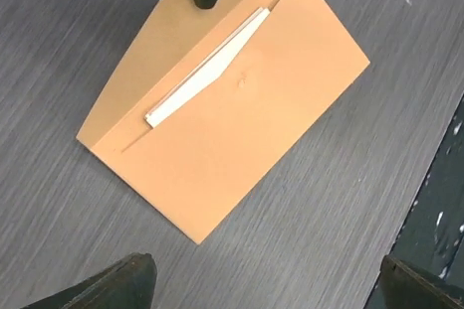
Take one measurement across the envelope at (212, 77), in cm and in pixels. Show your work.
True span ≈ 15.0 cm
Endpoints: (148, 17), (288, 148)
Span in pixels = √((288 − 148)² + (148 − 17)²) = 192 px
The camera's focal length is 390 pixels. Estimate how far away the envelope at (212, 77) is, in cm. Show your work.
Distance from the camera = focal length × true span ÷ span in pixels = 390 × 15.0 ÷ 192 = 30.5 cm
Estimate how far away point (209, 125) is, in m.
0.316
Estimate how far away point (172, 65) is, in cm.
29.2
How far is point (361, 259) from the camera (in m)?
0.355
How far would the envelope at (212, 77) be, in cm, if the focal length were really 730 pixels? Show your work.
Distance from the camera = focal length × true span ÷ span in pixels = 730 × 15.0 ÷ 192 = 57.0 cm
